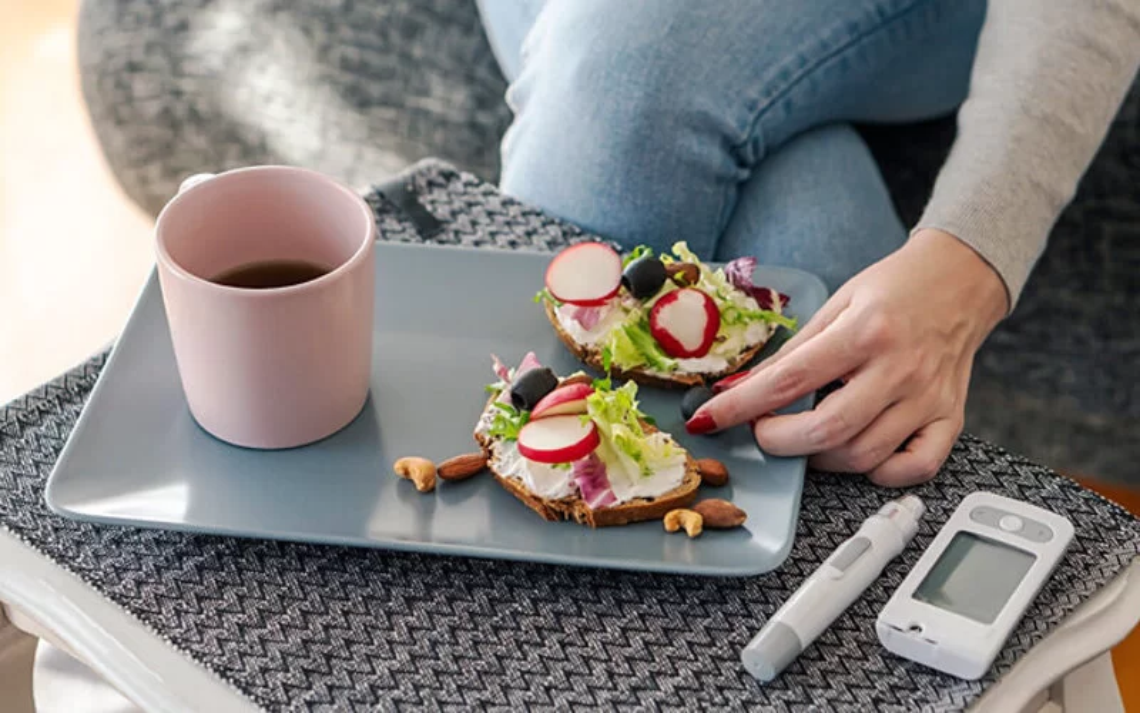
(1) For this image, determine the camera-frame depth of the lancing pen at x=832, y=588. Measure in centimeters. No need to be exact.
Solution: 83
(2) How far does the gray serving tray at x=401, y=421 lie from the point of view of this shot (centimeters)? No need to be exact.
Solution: 90
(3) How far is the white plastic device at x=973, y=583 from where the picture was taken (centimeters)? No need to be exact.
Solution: 84
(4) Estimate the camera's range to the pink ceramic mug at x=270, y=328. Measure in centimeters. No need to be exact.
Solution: 82
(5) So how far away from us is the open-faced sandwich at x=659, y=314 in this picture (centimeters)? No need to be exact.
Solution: 91
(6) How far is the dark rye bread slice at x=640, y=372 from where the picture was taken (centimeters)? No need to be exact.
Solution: 92
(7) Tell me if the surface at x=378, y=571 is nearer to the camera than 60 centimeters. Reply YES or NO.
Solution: NO.
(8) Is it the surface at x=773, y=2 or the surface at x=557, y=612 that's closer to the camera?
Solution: surface at x=557, y=612
